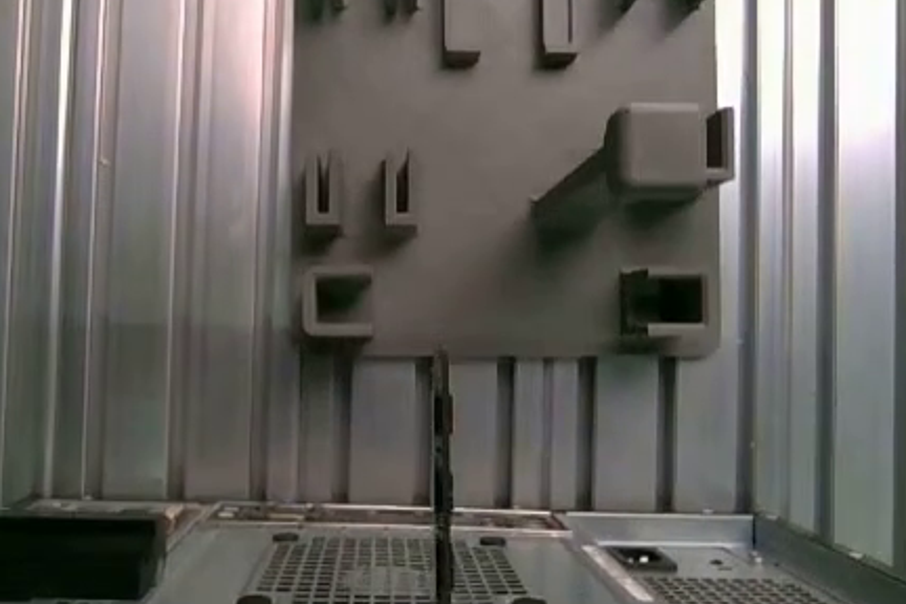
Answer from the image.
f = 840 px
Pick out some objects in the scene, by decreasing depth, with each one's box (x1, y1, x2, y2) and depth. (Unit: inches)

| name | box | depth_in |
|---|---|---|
| black plastic part | [382, 151, 417, 239] | 15.4 |
| black plastic part | [302, 155, 344, 243] | 15.4 |
| black plastic part | [302, 266, 373, 344] | 15.1 |
| black plastic part | [606, 547, 677, 575] | 14.2 |

